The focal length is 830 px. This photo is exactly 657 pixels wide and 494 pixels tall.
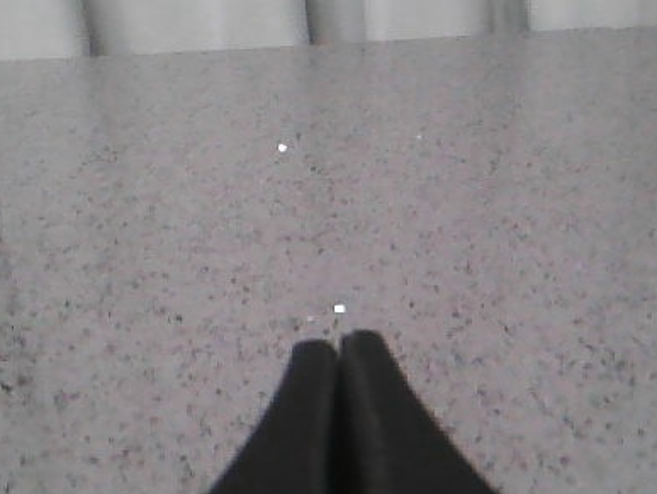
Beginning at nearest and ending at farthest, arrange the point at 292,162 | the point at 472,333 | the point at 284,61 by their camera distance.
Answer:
the point at 472,333, the point at 292,162, the point at 284,61

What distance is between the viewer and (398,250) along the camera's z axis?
1.099ft

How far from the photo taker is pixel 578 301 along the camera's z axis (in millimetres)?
295

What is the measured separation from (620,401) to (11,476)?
0.174 metres

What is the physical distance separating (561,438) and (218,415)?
0.325ft

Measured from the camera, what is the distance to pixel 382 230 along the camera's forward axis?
35.2 cm

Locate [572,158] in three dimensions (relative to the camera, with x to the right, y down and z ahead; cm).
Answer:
(12.0, -4.3, 40.4)

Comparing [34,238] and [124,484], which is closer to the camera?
[124,484]

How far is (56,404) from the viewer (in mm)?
264

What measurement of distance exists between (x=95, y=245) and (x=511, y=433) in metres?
0.197

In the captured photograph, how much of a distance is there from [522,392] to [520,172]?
0.537 ft

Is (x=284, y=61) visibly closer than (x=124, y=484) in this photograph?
No

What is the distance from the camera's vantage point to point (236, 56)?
0.602 m

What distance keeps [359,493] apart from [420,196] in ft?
0.978

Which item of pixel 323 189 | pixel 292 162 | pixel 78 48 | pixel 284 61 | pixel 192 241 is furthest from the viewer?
pixel 78 48

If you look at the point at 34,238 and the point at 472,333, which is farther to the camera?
the point at 34,238

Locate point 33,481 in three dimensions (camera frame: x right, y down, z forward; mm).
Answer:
(-81, 63, 237)

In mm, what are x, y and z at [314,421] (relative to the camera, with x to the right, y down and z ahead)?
(-1, 19, 91)

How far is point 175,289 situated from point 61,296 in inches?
1.69

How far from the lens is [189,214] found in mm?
377

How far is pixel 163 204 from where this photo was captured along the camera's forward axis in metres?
0.387

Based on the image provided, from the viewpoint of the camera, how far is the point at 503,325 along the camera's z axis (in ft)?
0.938

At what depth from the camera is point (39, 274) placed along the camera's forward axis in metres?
0.336
